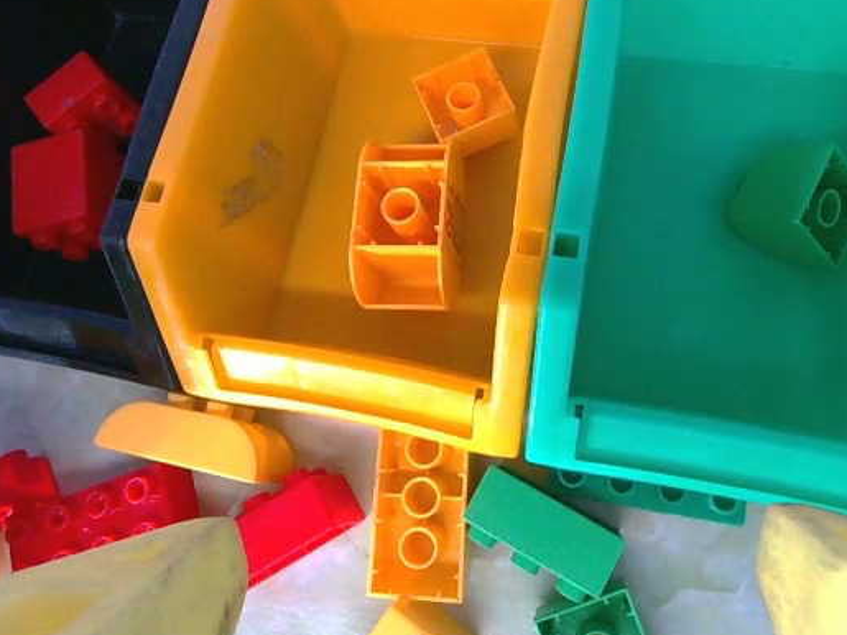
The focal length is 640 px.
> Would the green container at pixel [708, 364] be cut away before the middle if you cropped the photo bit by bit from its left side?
no
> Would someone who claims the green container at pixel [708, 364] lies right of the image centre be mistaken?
no
